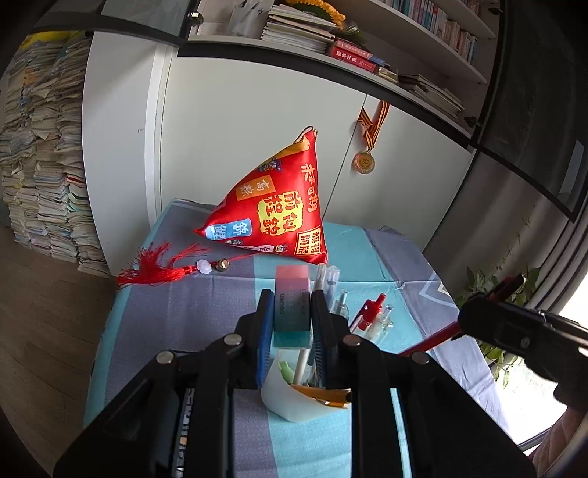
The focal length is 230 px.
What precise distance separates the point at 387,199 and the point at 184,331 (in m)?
0.71

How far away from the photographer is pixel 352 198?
2.283 ft

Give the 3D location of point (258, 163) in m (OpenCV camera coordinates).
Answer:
(-0.100, -0.206, 0.579)

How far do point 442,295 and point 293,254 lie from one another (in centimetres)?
32.2

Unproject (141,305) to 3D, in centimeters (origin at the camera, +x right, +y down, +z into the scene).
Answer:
(-18.3, 7.8, 21.5)

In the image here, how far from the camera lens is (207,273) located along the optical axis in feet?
0.95

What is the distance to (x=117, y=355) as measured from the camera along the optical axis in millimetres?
156

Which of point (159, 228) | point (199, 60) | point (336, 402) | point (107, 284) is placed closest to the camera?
point (336, 402)

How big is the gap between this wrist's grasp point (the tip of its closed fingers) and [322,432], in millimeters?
161

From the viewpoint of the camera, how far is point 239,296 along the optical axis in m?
0.28

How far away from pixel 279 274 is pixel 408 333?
277mm

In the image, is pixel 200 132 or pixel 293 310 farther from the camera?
pixel 200 132

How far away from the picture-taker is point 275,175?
0.28 meters

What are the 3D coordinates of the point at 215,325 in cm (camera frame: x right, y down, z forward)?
(-9.2, 9.7, 23.4)

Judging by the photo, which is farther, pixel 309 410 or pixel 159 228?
pixel 159 228

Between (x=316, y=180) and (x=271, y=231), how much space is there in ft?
0.33

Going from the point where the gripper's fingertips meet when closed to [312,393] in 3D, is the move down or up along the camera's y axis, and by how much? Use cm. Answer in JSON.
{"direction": "down", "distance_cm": 6.3}

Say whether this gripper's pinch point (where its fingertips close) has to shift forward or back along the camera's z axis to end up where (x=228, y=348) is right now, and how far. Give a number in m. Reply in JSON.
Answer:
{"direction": "back", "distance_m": 0.059}

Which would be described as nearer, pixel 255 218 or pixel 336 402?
pixel 336 402

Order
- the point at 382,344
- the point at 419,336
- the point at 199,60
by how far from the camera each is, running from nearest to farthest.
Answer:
the point at 382,344 → the point at 419,336 → the point at 199,60

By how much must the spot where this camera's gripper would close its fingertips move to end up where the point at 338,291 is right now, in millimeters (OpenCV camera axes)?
(66, 42, 199)

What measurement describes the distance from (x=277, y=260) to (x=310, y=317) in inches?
9.43

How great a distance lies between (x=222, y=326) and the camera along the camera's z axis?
236 mm

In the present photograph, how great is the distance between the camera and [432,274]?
1.416 ft

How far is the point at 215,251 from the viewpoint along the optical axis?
0.32m

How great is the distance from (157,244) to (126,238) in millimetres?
431

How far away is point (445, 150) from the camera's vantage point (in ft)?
2.02
